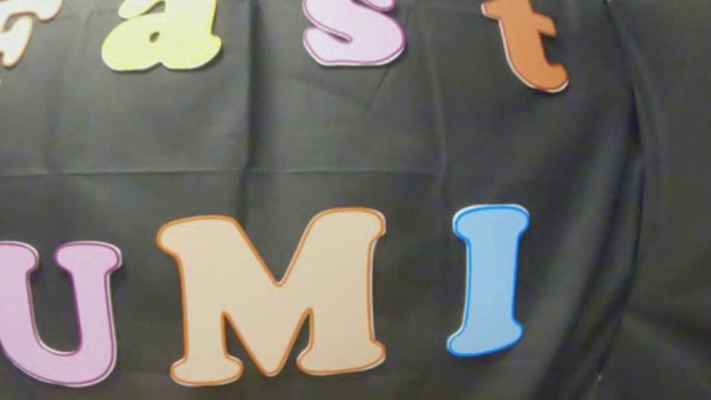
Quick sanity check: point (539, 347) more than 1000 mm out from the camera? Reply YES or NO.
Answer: NO
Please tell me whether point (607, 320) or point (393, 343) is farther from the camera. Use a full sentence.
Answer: Between point (607, 320) and point (393, 343), the object deeper in the scene is point (607, 320).
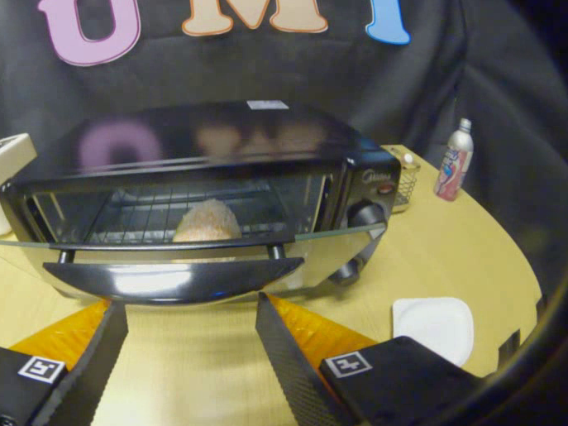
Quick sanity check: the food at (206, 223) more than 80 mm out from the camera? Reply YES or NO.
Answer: YES
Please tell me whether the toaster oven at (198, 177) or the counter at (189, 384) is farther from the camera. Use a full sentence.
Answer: Between the toaster oven at (198, 177) and the counter at (189, 384), the object deeper in the scene is the counter.
